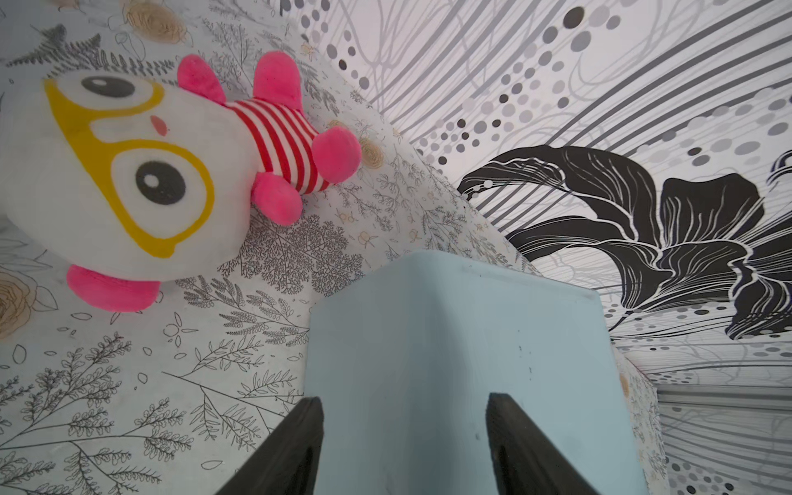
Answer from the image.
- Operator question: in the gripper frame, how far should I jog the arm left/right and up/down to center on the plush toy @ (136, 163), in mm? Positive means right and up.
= -136, 60
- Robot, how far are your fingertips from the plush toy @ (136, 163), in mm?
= 171
